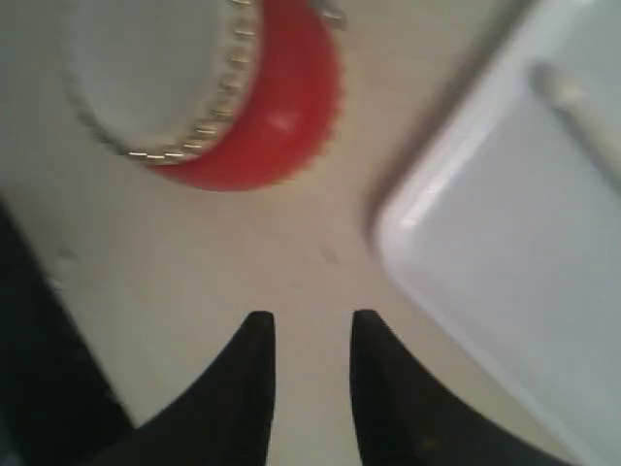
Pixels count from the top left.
Prompt: Length of the straight line joining pixel column 376, row 364 and the tray at column 513, row 252 in inches? Number only.
Response: 7.1

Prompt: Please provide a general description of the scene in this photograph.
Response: The photograph is a blurry view of a pale surface, with two dark gripper fingers visible at the lower edge. A round red object with a white face and a gold-coloured rim is at the upper left, and a white tray containing a pale, elongated object is at the right. A dark area is visible at the lower left.

Prompt: I'd like the distance from the camera to pixel column 335, row 392. Measure in inches. Number only.
Response: 11.4

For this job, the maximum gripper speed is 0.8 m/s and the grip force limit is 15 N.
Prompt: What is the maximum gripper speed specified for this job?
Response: The maximum gripper speed specified for this job is 0.8 m/s.

Prompt: Roughly how far is the point at column 583, row 111 from the drum at column 227, row 107 in the actual scene in inches? Number only.
Response: 6.7

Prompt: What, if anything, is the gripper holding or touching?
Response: The gripper does not appear to be holding or touching anything.

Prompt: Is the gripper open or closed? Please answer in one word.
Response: Open

